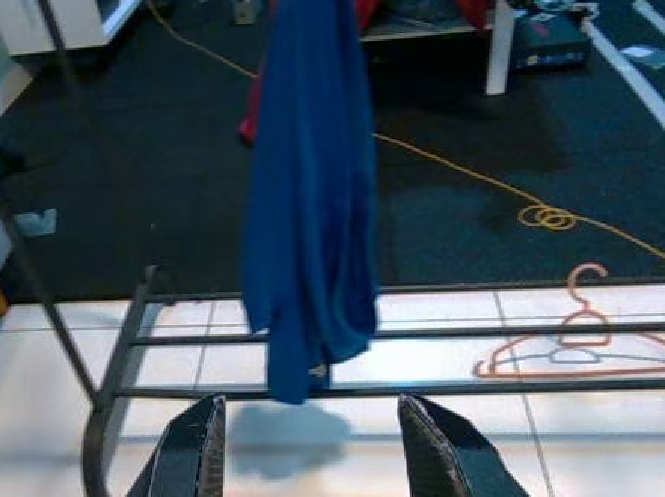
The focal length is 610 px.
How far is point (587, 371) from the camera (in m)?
1.000
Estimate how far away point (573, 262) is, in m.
1.187
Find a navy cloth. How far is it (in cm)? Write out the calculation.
Position in the image: (308, 265)
Endpoints: (251, 191), (373, 191)
Apparent span = 373 - 251 = 122 px
Physical span ≈ 12.6 cm
Depth = focal length · physical span / apparent span = 610 · 12.6 / 122 = 63.0 cm
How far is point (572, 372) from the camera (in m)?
1.002
